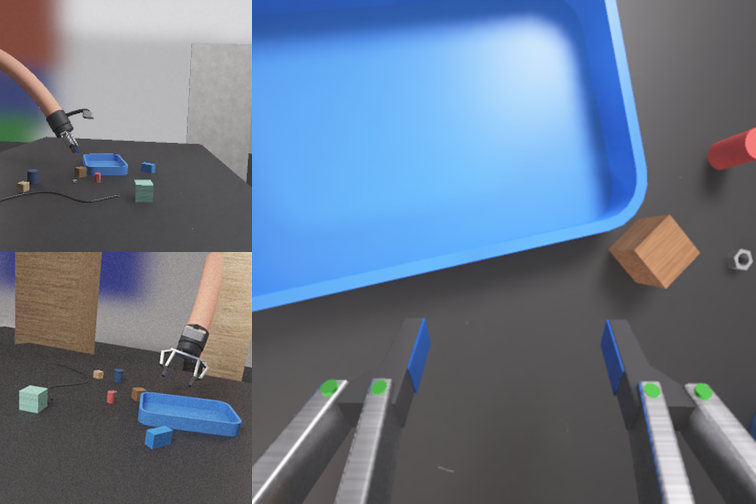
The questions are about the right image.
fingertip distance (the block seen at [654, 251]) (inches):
3.8
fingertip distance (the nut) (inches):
7.1
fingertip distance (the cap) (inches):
6.8
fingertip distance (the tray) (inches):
5.1
